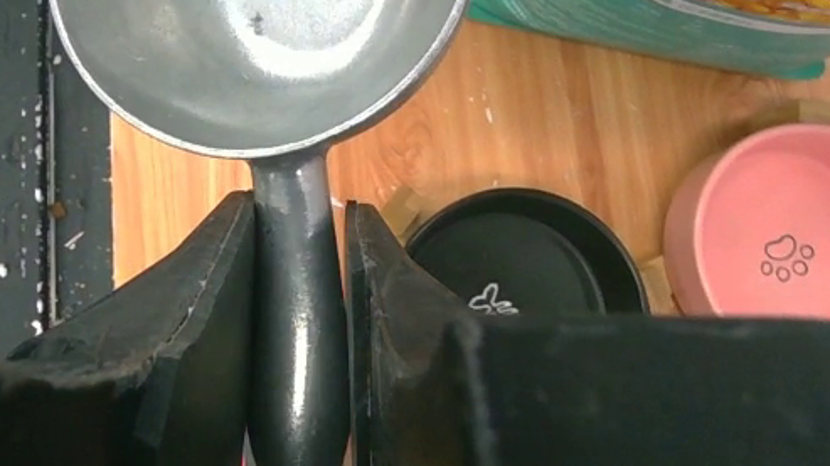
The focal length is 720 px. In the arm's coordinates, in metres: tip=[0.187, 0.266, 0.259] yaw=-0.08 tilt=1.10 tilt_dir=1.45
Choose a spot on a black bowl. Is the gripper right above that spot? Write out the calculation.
Black bowl: pixel (526, 251)
Where the gripper would land: (302, 215)
Offset right in the picture ≈ 0.118 m
Offset up in the picture ≈ 0.005 m, ignoring height (the point only appears below the landing spot because of the viewpoint)
Picture right, in the arm's axes = (cos(yaw), sin(yaw)) = (cos(-0.08), sin(-0.08)) = (0.997, -0.080)
Picture up, in the arm's axes = (-sin(yaw), cos(yaw)) = (0.080, 0.997)
Move = offset right × picture right + offset up × picture up = 0.118 × (0.997, -0.080) + 0.005 × (0.080, 0.997) = (0.118, -0.004) m
Target = tip + move = (0.187, 0.266) + (0.118, -0.004) = (0.305, 0.262) m
Length of the move = √(0.118² + (-0.004)²) = 0.118 m
Lined up (within 0.02 m)? 0.118 ≥ 0.02, so no
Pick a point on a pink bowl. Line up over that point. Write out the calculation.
Pink bowl: pixel (812, 234)
Where the gripper would land: (302, 215)
Offset right in the picture ≈ 0.270 m
Offset up in the picture ≈ 0.014 m, ignoring height (the point only appears below the landing spot because of the viewpoint)
Picture right, in the arm's axes = (cos(yaw), sin(yaw)) = (cos(-0.08), sin(-0.08)) = (0.997, -0.080)
Picture up, in the arm's axes = (-sin(yaw), cos(yaw)) = (0.080, 0.997)
Move = offset right × picture right + offset up × picture up = 0.270 × (0.997, -0.080) + 0.014 × (0.080, 0.997) = (0.270, -0.008) m
Target = tip + move = (0.187, 0.266) + (0.270, -0.008) = (0.457, 0.258) m
Length of the move = √(0.270² + (-0.008)²) = 0.270 m
Lined up to begin with (within 0.02 m)? 0.270 ≥ 0.02, so no
